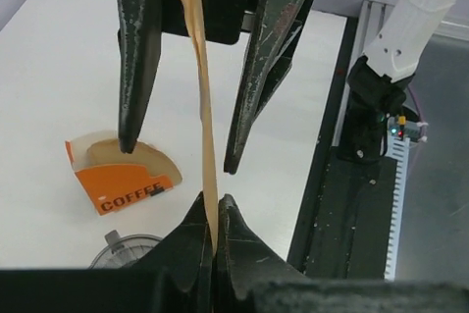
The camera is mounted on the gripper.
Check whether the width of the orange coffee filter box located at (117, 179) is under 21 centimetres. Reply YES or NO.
YES
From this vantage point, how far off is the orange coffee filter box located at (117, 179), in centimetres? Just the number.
55.9
